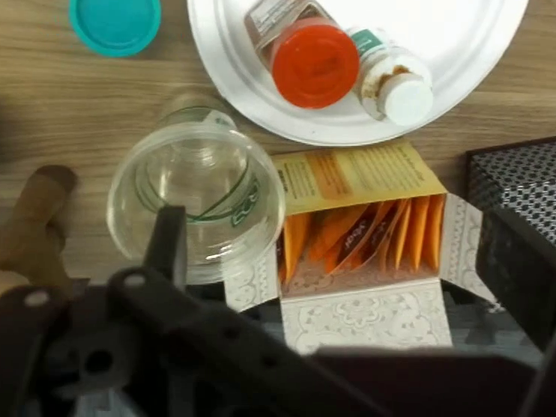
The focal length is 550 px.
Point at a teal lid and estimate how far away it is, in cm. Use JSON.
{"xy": [113, 2], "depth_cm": 30.7}
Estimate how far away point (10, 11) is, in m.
0.355
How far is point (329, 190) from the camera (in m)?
0.359
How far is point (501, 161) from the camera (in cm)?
39.3
